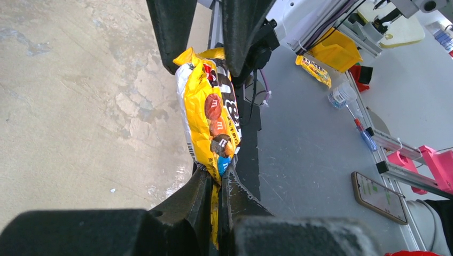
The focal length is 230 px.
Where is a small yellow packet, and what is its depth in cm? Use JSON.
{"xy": [312, 68], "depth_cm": 69.3}
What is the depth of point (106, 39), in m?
0.383
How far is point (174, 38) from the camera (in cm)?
13.6
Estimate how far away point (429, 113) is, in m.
2.109
